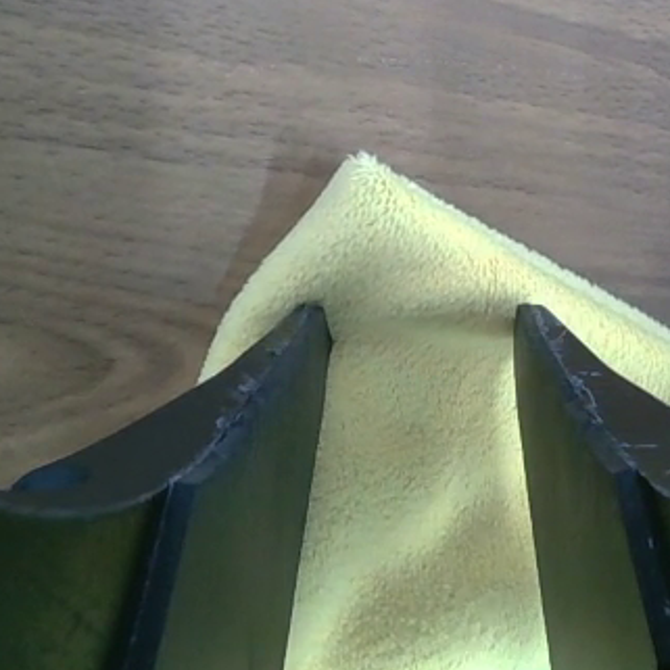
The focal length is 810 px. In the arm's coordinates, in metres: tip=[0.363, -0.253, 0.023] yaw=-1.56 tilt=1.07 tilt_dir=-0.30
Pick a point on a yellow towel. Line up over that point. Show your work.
Yellow towel: pixel (418, 627)
Spot straight below the gripper: (393, 319)
Gap right in the picture ≈ 0.005 m
Gap up in the picture ≈ -0.058 m
Picture right, in the arm's axes = (cos(yaw), sin(yaw)) = (cos(-1.56), sin(-1.56)) = (0.011, -1.000)
Picture up, in the arm's axes = (-sin(yaw), cos(yaw)) = (1.000, 0.011)
Move = gap right · picture right + gap up · picture up = 0.005 · (0.011, -1.000) + (-0.058) · (1.000, 0.011) = (-0.058, -0.006) m
New position = tip + move = (0.363, -0.253) + (-0.058, -0.006) = (0.305, -0.259) m
Distance to move = √((-0.058)² + (-0.006)²) = 0.058 m
Lined up before the move (within 0.02 m)? 0.058 ≥ 0.02, so no
